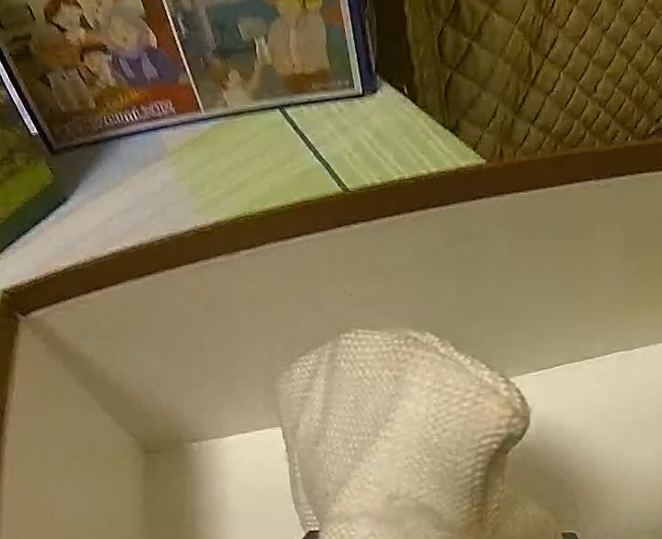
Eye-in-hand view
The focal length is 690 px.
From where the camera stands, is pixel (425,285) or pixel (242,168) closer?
pixel (425,285)
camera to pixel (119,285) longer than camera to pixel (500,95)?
No
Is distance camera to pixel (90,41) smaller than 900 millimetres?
Yes
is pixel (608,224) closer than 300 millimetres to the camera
Yes
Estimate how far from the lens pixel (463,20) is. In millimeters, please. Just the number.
516
